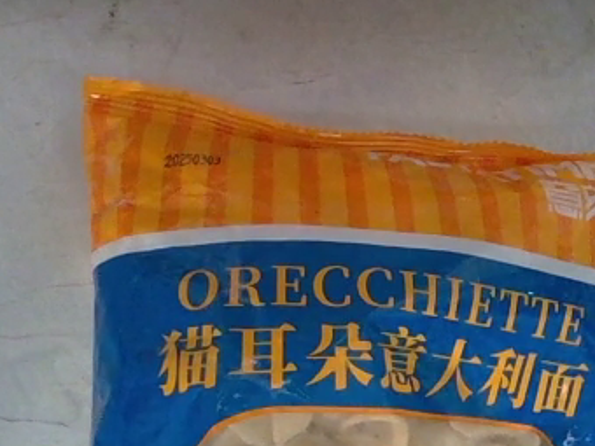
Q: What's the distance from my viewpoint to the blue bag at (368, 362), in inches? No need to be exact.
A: Roughly 6 in from the viewpoint.
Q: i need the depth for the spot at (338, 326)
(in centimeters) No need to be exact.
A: Close to 16 cm.
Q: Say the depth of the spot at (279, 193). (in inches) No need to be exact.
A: Roughly 7 in.
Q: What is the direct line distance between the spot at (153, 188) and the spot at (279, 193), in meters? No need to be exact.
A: Looks like 0.03 m.
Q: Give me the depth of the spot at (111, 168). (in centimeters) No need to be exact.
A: About 20 cm from the camera.
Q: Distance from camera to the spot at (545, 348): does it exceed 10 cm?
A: yes
